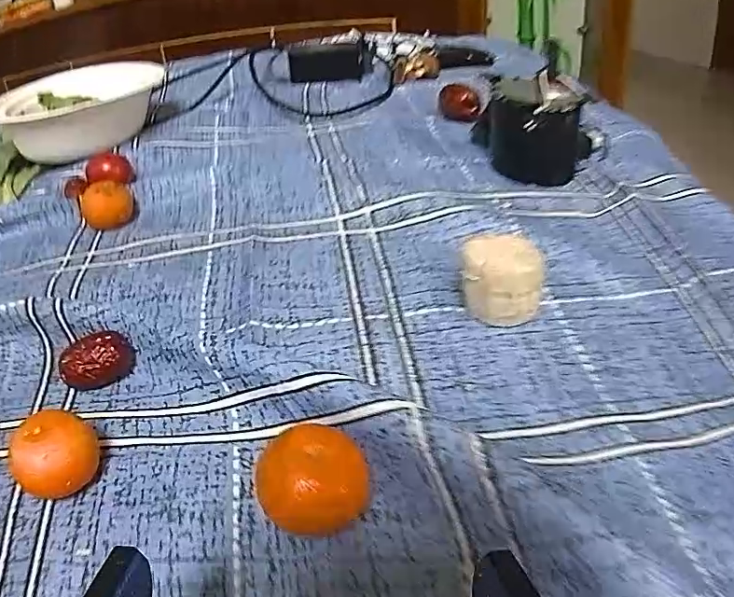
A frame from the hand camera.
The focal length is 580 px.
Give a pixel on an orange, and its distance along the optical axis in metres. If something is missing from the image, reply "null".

[311, 478], 0.153m

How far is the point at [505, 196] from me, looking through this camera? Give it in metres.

0.317m.

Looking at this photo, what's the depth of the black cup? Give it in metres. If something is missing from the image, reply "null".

0.317m.

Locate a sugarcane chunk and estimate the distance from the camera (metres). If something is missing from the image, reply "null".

[501, 277], 0.221m

